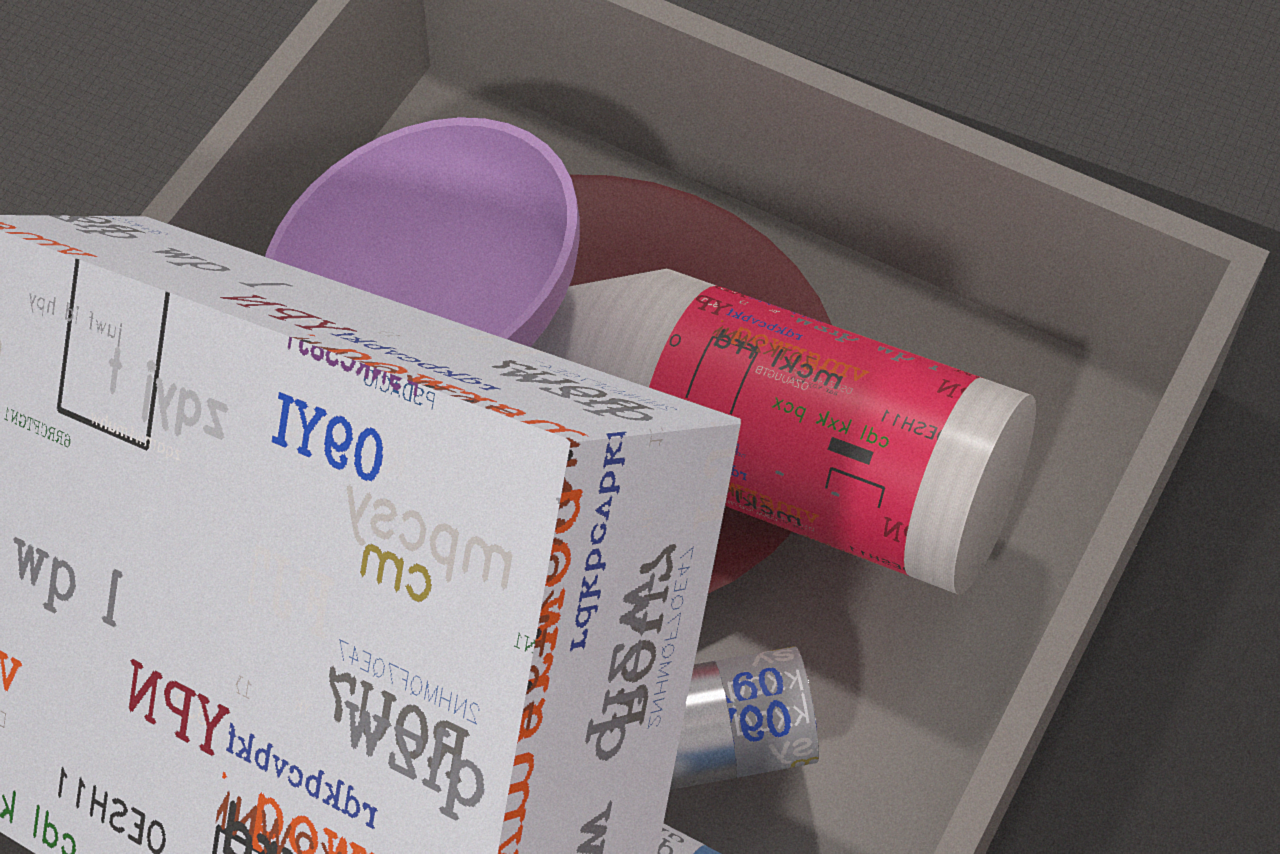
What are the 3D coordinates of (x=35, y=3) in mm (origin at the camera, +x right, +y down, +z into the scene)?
(-531, -372, 2000)

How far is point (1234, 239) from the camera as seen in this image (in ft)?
2.220

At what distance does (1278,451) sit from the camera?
2.382ft

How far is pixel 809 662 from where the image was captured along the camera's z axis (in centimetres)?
68.2

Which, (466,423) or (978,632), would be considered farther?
(978,632)

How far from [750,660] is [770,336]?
0.304 feet

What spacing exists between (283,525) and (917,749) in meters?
0.248

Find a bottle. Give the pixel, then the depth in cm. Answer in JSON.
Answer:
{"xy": [819, 419], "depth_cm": 63.5}

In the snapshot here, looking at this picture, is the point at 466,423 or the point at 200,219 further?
the point at 200,219

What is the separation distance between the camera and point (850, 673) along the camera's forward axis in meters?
0.680

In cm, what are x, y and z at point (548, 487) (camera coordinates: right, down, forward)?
(-1.8, 1.2, 44.4)

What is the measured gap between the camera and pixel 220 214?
27.75 inches

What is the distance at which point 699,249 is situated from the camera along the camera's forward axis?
2.441ft

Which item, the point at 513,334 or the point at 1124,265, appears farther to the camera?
the point at 1124,265

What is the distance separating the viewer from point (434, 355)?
0.494 meters

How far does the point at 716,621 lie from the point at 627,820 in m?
0.199

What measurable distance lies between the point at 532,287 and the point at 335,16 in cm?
11.7

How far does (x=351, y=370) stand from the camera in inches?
18.70
